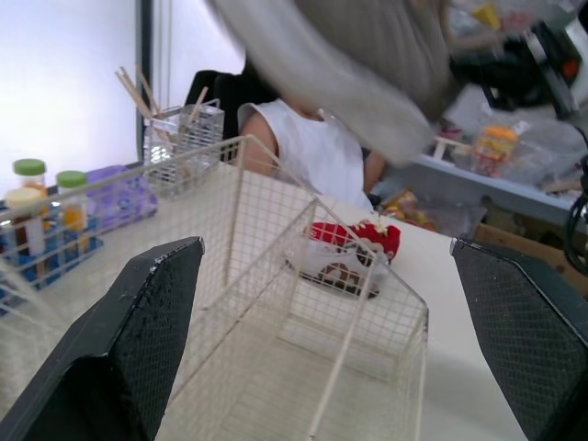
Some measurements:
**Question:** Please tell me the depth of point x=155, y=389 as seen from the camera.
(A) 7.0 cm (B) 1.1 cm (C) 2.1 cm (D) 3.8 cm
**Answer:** A

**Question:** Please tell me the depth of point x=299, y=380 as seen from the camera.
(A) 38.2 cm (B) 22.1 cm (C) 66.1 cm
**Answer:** A

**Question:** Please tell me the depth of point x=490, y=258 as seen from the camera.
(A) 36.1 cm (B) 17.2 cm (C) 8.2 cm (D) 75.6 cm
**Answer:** C

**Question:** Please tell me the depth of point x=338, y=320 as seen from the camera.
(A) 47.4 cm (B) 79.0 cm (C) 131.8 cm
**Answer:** A

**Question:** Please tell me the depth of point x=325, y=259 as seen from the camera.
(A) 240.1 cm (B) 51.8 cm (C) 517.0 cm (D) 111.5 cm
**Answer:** B

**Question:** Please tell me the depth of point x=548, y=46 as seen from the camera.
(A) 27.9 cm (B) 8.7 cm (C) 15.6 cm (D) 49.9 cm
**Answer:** A

